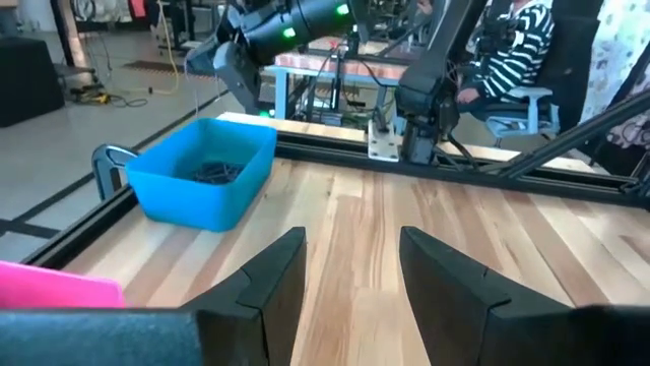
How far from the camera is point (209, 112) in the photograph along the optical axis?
10.646ft

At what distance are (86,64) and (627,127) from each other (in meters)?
5.396

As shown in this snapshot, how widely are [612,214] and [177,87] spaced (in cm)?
416.5

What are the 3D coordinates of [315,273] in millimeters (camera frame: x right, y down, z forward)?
(-12, 89, 334)

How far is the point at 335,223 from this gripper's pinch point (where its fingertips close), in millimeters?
304

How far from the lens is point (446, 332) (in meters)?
0.075

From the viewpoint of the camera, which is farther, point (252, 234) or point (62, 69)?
point (62, 69)

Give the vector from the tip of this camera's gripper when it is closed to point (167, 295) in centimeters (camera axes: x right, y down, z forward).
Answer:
(-15.4, 7.9, 18.4)

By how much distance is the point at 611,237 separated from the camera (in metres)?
0.439

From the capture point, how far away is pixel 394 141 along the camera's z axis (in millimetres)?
605

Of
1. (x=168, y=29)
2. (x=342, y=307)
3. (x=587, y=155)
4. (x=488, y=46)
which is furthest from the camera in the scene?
(x=168, y=29)

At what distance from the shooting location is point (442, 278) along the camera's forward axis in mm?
76

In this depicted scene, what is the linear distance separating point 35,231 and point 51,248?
171.5 centimetres

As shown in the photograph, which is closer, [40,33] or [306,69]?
[306,69]

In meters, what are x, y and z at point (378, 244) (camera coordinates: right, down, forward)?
(0.060, 0.068, 0.384)

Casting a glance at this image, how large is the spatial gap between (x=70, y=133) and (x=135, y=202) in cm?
281.9

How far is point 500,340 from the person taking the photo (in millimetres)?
56

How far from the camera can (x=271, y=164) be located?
1.637 ft

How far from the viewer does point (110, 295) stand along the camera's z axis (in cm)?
21.8

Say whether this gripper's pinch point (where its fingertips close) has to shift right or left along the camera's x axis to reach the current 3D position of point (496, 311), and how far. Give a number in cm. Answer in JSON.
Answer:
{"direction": "right", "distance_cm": 2.0}

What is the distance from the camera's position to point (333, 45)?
62.82 inches

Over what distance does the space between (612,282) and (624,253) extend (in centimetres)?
7.6

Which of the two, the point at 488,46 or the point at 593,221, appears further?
the point at 488,46

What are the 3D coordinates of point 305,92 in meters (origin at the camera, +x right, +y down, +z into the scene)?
(-0.168, -0.715, 2.512)

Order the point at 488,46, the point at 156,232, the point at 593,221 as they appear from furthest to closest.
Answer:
1. the point at 488,46
2. the point at 593,221
3. the point at 156,232

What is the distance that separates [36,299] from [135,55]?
17.646 feet

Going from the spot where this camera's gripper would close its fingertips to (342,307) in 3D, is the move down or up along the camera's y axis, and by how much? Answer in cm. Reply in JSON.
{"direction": "down", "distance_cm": 9.2}
